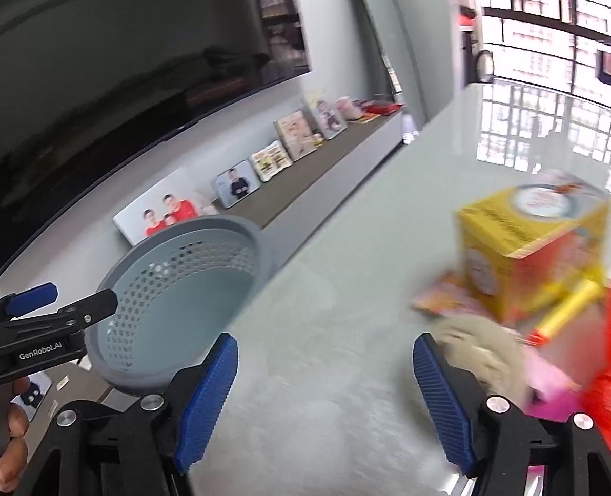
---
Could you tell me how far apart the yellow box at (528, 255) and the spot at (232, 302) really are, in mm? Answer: 441 mm
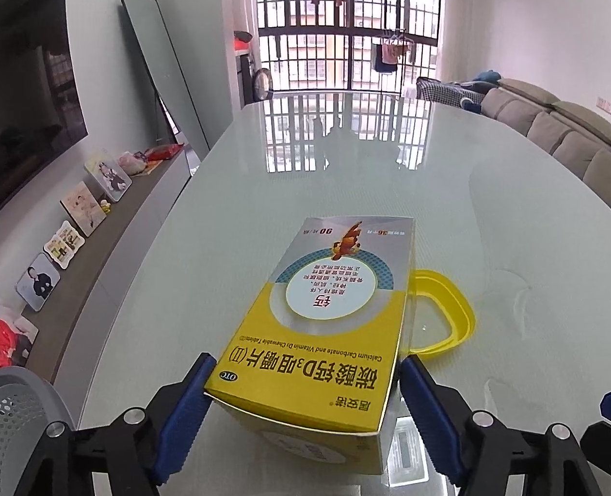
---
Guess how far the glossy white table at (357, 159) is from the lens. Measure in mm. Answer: 438 mm
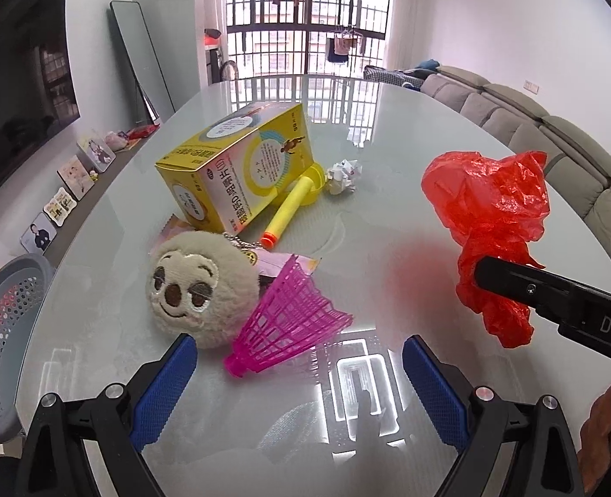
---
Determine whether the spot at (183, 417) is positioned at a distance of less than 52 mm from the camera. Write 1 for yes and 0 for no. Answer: 0
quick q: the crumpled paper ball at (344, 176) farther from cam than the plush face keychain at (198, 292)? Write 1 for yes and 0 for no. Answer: 1
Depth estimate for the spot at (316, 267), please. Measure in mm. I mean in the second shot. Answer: 134 mm
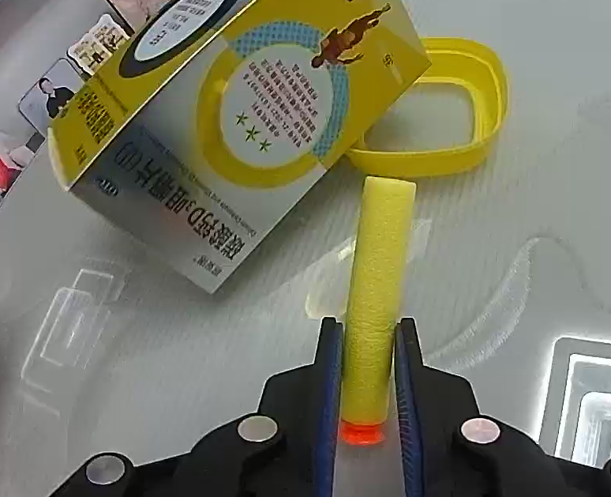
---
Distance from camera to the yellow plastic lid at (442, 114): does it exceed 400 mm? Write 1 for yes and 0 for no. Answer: 0
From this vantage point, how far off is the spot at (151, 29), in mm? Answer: 152 mm
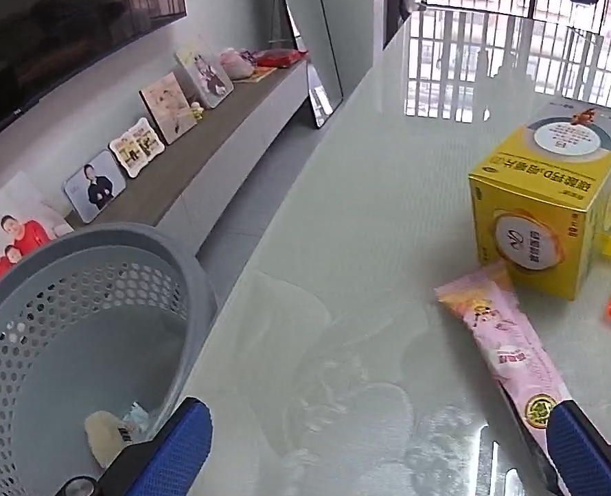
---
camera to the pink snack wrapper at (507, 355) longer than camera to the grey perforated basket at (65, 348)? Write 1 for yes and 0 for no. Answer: 0
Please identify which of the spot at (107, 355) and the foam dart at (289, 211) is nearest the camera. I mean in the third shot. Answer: the spot at (107, 355)
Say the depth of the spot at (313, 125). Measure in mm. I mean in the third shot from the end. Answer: 431 mm
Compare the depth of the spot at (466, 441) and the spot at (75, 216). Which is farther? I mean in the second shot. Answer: the spot at (75, 216)
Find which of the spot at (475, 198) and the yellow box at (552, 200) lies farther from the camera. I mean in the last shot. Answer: the spot at (475, 198)
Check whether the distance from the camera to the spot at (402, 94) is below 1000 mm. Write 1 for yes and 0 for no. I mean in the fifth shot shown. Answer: 1
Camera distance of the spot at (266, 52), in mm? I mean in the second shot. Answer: 3074 mm
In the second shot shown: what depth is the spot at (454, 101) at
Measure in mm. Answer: 2313 mm
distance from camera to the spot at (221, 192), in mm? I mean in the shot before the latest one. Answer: 143 mm
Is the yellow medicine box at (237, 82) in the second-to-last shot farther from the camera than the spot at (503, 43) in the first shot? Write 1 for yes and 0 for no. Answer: 0
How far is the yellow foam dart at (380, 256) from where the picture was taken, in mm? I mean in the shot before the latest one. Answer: 112 mm
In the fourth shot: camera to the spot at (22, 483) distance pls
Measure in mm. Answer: 156 mm
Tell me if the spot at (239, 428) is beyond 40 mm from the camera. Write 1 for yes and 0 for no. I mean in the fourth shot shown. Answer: 1
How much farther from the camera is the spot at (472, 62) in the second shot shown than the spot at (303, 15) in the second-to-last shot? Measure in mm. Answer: 2611 mm
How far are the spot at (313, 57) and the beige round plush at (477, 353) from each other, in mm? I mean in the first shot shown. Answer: 1601 mm
